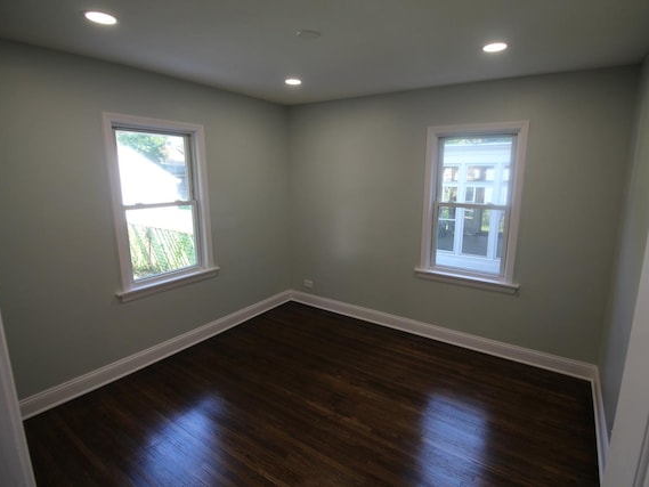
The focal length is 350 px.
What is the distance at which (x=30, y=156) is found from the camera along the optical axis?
2.39 metres

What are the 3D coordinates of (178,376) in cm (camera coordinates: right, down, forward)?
(-124, 113, 299)

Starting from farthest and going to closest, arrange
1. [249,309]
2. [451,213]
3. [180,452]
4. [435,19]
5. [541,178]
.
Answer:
1. [249,309]
2. [451,213]
3. [541,178]
4. [180,452]
5. [435,19]

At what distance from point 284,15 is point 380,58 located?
0.88 m

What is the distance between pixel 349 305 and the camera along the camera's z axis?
421 cm

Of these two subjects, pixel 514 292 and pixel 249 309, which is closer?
pixel 514 292

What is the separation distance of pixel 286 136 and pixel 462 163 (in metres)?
2.15

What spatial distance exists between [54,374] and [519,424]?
11.1ft

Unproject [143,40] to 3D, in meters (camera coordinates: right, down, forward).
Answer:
(-1.13, -1.27, 2.22)

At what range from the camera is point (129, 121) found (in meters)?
2.84

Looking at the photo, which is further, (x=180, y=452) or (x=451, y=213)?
(x=451, y=213)

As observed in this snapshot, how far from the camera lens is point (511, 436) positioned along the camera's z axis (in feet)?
7.38

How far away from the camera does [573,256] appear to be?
2.79m

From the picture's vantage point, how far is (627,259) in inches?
81.4

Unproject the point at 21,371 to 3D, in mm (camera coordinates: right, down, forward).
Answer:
(-2091, 883, 2481)

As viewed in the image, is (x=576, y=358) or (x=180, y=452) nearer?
(x=180, y=452)

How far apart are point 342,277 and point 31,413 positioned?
9.68 ft

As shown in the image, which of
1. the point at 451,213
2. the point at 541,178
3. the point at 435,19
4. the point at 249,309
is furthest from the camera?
the point at 249,309

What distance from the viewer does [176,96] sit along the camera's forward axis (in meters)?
3.13

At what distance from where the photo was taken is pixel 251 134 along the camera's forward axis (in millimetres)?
3880

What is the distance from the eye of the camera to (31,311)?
250 centimetres

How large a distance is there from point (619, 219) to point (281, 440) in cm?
293

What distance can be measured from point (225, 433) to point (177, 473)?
0.36 meters
